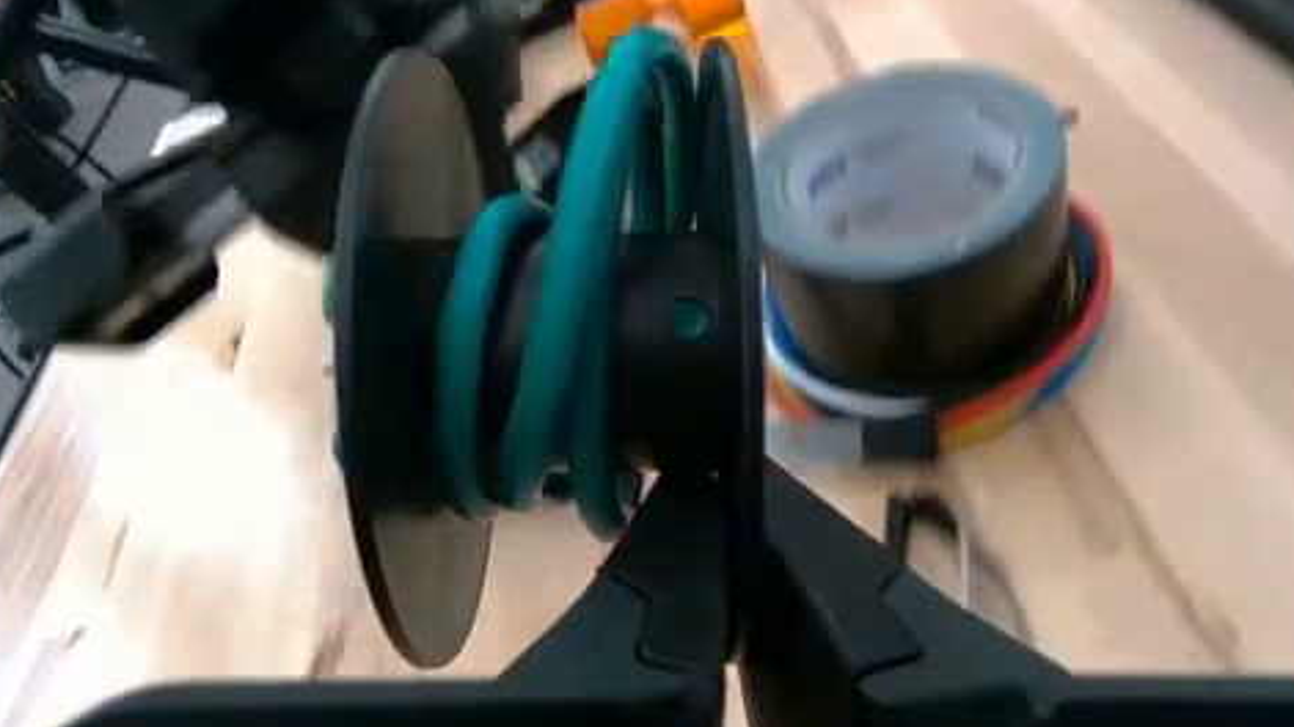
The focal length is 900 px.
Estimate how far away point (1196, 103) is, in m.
0.367
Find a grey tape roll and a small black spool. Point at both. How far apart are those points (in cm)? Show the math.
Grey tape roll: pixel (901, 202), depth ≈ 35.1 cm
Small black spool: pixel (689, 373), depth ≈ 9.8 cm
Difference in the image plane ≈ 11.8 cm
Depth difference = 35.1 - 9.8 = 25.3 cm
Straight-line distance = sqrt(difference in the image plane^2 + depth difference^2) = sqrt(11.8^2 + 25.3^2) = 27.9 cm
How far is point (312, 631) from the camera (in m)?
0.371
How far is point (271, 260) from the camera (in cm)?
60.4
